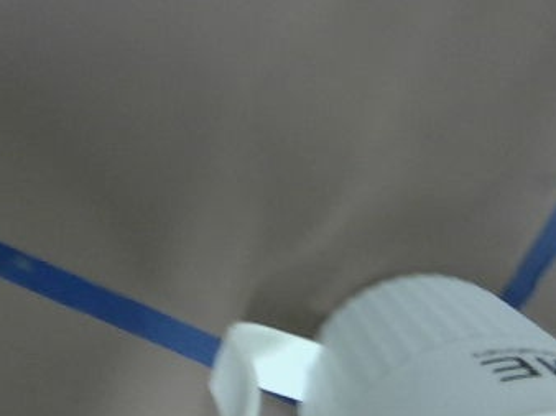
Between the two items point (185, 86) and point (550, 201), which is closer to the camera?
point (185, 86)

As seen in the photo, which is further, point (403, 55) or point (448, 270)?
point (448, 270)

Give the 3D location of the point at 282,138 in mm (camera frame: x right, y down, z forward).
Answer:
(1, -20, 224)

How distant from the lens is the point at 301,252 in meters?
0.238

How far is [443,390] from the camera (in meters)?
0.176

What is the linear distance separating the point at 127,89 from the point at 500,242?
4.94 inches

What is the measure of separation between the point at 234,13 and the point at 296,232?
0.068 metres

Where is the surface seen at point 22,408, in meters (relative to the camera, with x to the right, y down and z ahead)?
(-0.081, 0.064, 0.240)

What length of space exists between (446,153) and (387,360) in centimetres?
6.9

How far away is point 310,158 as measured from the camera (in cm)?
22.7

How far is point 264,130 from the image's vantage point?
0.222m

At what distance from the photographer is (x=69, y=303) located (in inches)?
9.08

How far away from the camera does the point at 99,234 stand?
0.224 meters

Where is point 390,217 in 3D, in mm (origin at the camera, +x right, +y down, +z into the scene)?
(34, 3, 239)

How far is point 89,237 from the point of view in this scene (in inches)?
8.83

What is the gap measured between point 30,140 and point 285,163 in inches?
2.88

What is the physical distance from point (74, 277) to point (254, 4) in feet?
0.313

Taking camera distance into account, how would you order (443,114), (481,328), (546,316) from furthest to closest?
1. (546,316)
2. (443,114)
3. (481,328)

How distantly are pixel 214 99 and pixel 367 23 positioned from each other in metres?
0.047

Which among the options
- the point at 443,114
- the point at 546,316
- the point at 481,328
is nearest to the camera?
the point at 481,328

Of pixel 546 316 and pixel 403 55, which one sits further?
pixel 546 316

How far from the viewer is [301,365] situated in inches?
9.24

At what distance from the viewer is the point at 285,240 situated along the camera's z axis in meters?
0.235
